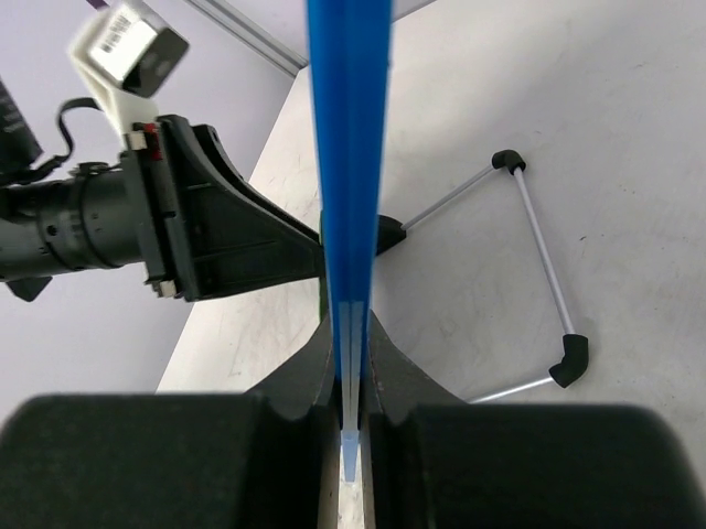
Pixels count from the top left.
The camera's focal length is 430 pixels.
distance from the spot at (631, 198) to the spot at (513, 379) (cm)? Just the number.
11.1

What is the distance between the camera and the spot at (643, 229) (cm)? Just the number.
20.7

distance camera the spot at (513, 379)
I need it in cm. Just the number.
23.0

